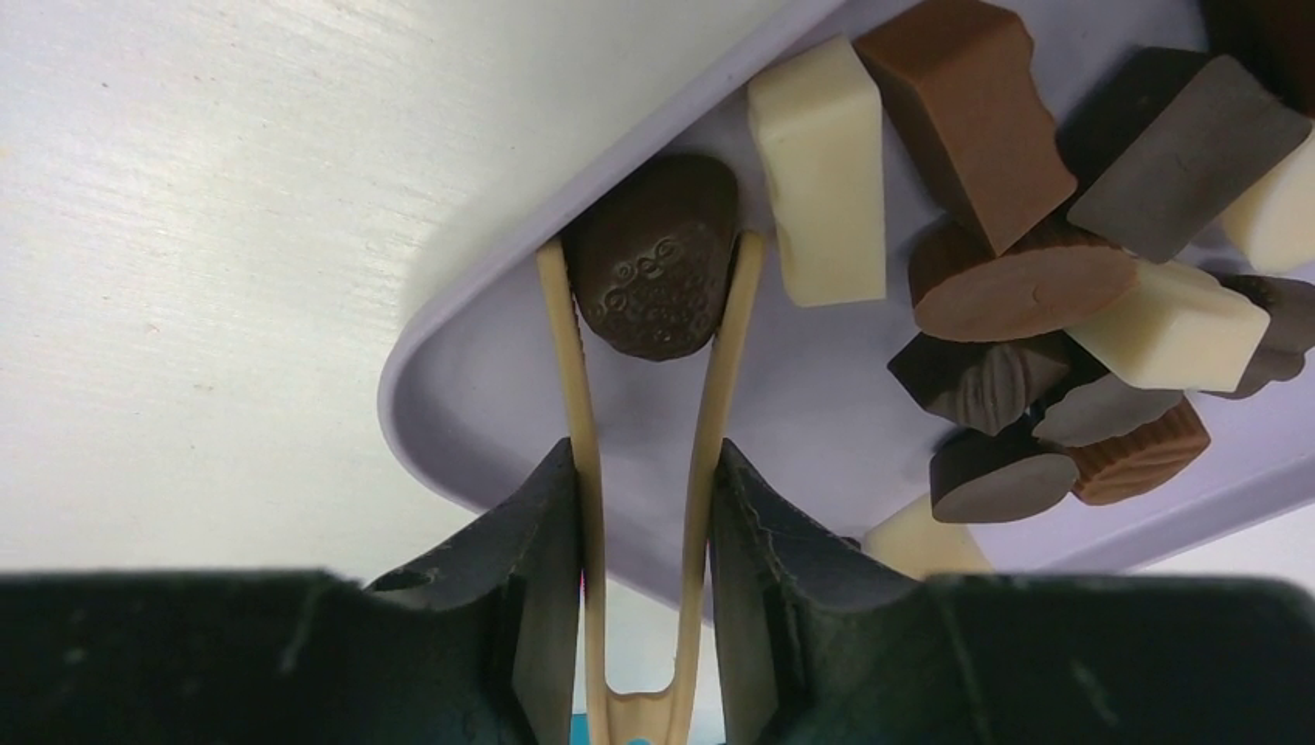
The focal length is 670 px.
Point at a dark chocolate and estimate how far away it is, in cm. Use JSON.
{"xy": [1180, 132], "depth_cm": 9.8}
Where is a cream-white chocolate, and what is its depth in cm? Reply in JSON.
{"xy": [814, 100], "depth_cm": 9.0}
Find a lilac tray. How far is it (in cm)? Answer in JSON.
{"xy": [838, 438], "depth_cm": 16.7}
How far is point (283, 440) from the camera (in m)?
0.146
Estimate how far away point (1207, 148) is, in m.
0.100
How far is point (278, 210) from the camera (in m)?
0.108
